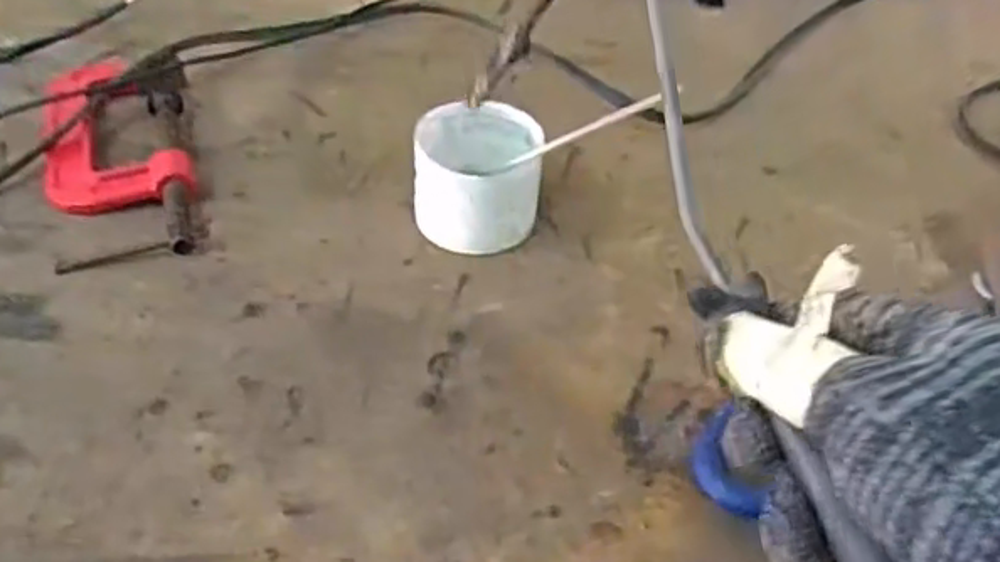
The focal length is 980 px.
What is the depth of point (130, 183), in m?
0.52
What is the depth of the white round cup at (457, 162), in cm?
50.9
